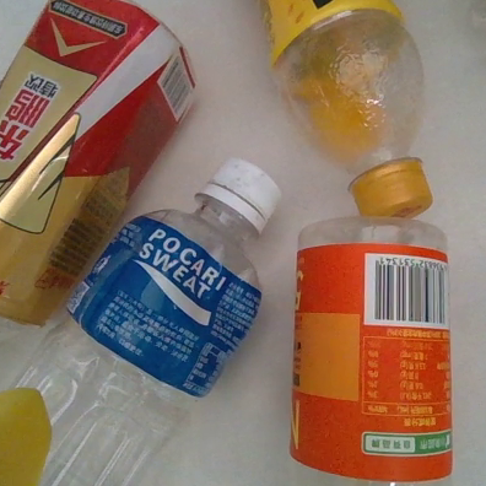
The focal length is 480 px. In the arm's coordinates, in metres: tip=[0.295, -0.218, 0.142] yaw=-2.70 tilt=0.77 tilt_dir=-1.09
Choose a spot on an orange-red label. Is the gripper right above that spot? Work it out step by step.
Orange-red label: pixel (372, 395)
Spot straight below the gripper: (284, 402)
Error right in the image: about 0.030 m
Error up in the image: about 0.002 m
Image right, in the arm's axes = (cos(yaw), sin(yaw)) = (cos(-2.70), sin(-2.70)) = (-0.904, -0.427)
Image up, in the arm's axes = (-sin(yaw), cos(yaw)) = (0.427, -0.904)
Move = error right * image right + error up * image up = 0.030 * (-0.904, -0.427) + 0.002 * (0.427, -0.904) = (-0.026, -0.015) m
New position = tip + move = (0.295, -0.218) + (-0.026, -0.015) = (0.269, -0.233) m
Length of the move = sqrt((-0.026)^2 + (-0.015)^2) = 0.030 m
Lined up (within 0.02 m)? 0.030 >= 0.02, so no
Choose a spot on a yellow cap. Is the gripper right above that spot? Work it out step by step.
Yellow cap: pixel (393, 189)
Spot straight below the gripper: (284, 402)
Error right in the image: about 0.047 m
Error up in the image: about 0.080 m
Image right, in the arm's axes = (cos(yaw), sin(yaw)) = (cos(-2.70), sin(-2.70)) = (-0.904, -0.427)
Image up, in the arm's axes = (-sin(yaw), cos(yaw)) = (0.427, -0.904)
Move = error right * image right + error up * image up = 0.047 * (-0.904, -0.427) + 0.080 * (0.427, -0.904) = (-0.008, -0.092) m
New position = tip + move = (0.295, -0.218) + (-0.008, -0.092) = (0.287, -0.310) m
Length of the move = sqrt((-0.008)^2 + (-0.092)^2) = 0.092 m
Lined up (within 0.02 m)? 0.092 >= 0.02, so no
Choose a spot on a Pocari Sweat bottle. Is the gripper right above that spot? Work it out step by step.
Pocari Sweat bottle: pixel (165, 307)
Spot straight below the gripper: (284, 402)
Error right in the image: about -0.039 m
Error up in the image: about 0.032 m
Image right, in the arm's axes = (cos(yaw), sin(yaw)) = (cos(-2.70), sin(-2.70)) = (-0.904, -0.427)
Image up, in the arm's axes = (-sin(yaw), cos(yaw)) = (0.427, -0.904)
Move = error right * image right + error up * image up = -0.039 * (-0.904, -0.427) + 0.032 * (0.427, -0.904) = (0.049, -0.012) m
New position = tip + move = (0.295, -0.218) + (0.049, -0.012) = (0.344, -0.230) m
Length of the move = sqrt(0.049^2 + (-0.012)^2) = 0.050 m
Lined up (within 0.02 m)? 0.050 >= 0.02, so no
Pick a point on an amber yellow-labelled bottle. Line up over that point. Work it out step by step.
Amber yellow-labelled bottle: pixel (347, 66)
Spot straight below the gripper: (284, 402)
Error right in the image: about 0.031 m
Error up in the image: about 0.128 m
Image right, in the arm's axes = (cos(yaw), sin(yaw)) = (cos(-2.70), sin(-2.70)) = (-0.904, -0.427)
Image up, in the arm's axes = (-sin(yaw), cos(yaw)) = (0.427, -0.904)
Move = error right * image right + error up * image up = 0.031 * (-0.904, -0.427) + 0.128 * (0.427, -0.904) = (0.027, -0.129) m
New position = tip + move = (0.295, -0.218) + (0.027, -0.129) = (0.322, -0.347) m
Length of the move = sqrt(0.027^2 + (-0.129)^2) = 0.132 m
Already lined up (within 0.02 m)? 0.132 >= 0.02, so no
